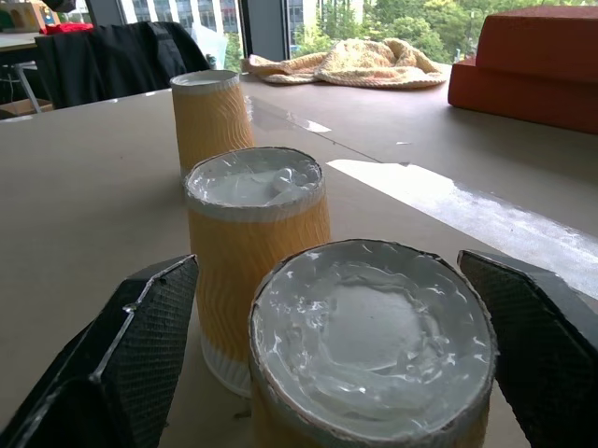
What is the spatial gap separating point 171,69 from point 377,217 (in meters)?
1.114

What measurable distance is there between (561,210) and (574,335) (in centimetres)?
22.5

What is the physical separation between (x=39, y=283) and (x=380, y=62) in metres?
0.563

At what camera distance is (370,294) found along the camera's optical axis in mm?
84

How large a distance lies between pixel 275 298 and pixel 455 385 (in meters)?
0.040

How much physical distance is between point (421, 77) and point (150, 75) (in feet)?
2.973

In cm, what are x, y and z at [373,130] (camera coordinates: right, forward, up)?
(8.4, 39.2, 10.0)

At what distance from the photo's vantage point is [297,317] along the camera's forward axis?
80 millimetres

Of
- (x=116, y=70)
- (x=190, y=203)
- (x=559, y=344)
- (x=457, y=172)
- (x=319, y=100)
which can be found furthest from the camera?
(x=116, y=70)

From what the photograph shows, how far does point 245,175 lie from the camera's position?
0.142m

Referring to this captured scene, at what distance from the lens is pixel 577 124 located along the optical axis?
35.8cm

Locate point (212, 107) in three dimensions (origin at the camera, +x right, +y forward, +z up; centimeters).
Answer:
(-5.9, 26.7, 8.5)

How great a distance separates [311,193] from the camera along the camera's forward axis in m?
0.126

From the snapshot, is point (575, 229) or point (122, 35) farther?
point (122, 35)

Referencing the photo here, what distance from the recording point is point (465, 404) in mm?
61

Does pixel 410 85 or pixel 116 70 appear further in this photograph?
pixel 116 70

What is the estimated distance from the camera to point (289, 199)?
12.3 cm

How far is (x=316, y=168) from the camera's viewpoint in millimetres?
139

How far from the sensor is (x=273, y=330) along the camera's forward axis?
77 millimetres

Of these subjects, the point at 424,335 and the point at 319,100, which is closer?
the point at 424,335

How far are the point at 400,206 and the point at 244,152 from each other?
0.144 meters

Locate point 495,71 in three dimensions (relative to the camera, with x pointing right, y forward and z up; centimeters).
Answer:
(21.6, 39.2, 16.5)

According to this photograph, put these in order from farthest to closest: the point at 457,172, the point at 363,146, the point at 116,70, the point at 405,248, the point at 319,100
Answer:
the point at 116,70 → the point at 319,100 → the point at 363,146 → the point at 457,172 → the point at 405,248
